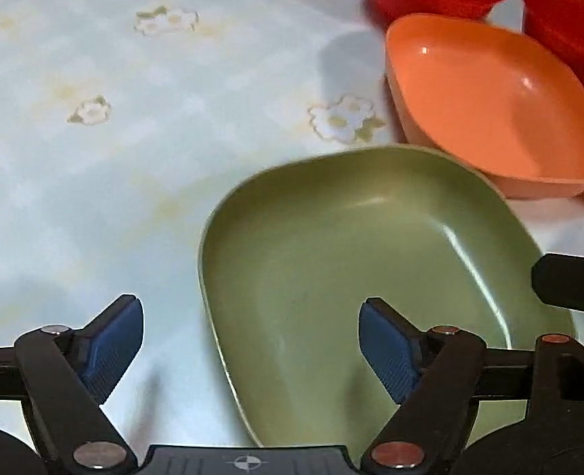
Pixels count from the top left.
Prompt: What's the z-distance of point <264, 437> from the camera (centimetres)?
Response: Looks like 16.7 cm.

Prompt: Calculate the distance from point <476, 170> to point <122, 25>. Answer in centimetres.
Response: I get 25.0 cm.

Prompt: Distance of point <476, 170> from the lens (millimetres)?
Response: Depth: 229 mm.

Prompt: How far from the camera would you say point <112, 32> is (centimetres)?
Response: Roughly 30.8 cm.

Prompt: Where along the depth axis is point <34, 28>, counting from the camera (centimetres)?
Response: 30.2 cm.

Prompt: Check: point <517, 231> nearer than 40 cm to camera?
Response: yep

